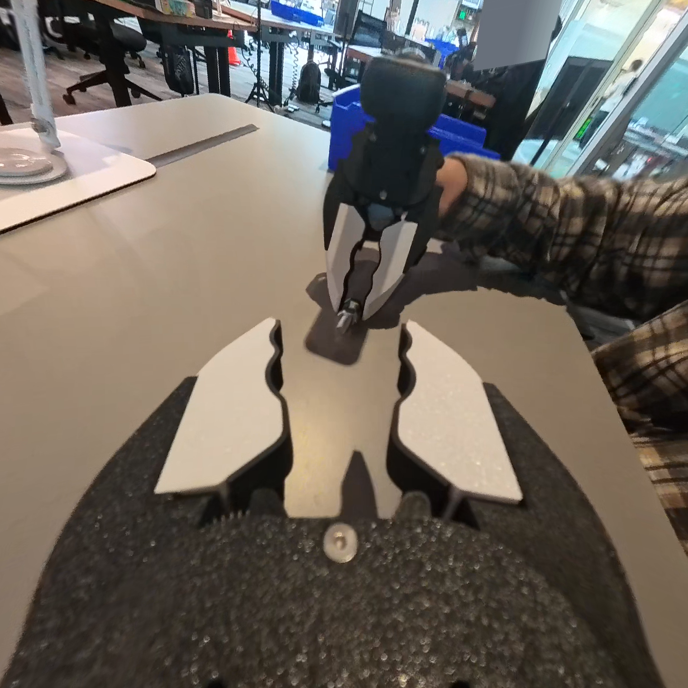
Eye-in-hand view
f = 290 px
farther from camera: the spot at column 653, row 458 or the spot at column 87, row 154? The spot at column 87, row 154.
The spot at column 337, row 614 is how far from the camera? 4.2 centimeters.
Has the spot at column 339, row 111 got more than 30 centimeters of space between it and the camera? Yes.
Need to know the nearer one: the spot at column 13, row 71 or the spot at column 305, row 397. The spot at column 305, row 397.
What's the as-the-crow-flies distance from the spot at column 13, row 71 to the spot at column 290, row 680? 430.0 centimeters.
Estimate how far from the lens the spot at column 290, row 680 is. 3.6 centimeters.
